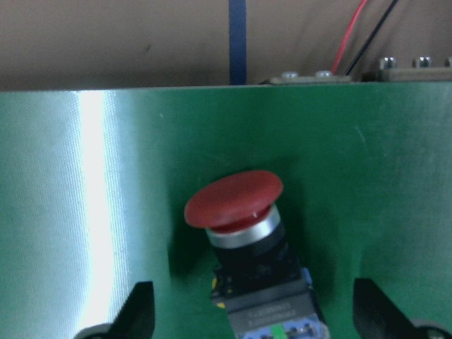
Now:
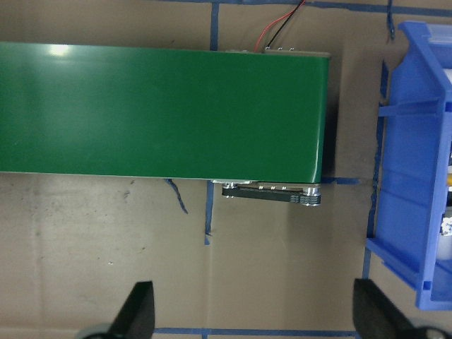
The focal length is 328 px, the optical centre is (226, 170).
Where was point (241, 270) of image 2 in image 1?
out of view
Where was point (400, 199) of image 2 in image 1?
out of view
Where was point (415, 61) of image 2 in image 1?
out of view
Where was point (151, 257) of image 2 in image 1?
out of view
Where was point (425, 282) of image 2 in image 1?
out of view
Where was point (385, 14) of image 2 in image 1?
out of view
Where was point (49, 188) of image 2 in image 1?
out of view
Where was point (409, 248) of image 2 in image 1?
out of view
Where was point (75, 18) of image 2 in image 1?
out of view
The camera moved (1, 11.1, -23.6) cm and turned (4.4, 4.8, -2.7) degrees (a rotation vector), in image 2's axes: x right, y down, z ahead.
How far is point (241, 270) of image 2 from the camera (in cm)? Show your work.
In image 1: out of view, so can't triangulate
Estimated depth ≈ 48.6 cm
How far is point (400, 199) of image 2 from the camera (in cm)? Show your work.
In image 1: out of view, so can't triangulate
Estimated depth ≈ 41.5 cm
